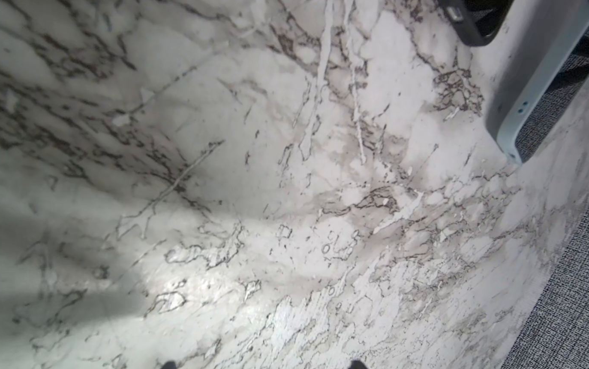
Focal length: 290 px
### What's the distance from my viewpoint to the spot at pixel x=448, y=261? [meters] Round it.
0.26 m

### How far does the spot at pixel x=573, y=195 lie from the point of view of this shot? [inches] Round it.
19 in

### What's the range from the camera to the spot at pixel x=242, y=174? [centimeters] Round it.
11 cm

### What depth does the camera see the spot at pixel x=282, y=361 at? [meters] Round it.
0.16 m

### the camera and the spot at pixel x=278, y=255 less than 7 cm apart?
No

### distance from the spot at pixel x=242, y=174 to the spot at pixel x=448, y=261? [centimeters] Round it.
22 cm

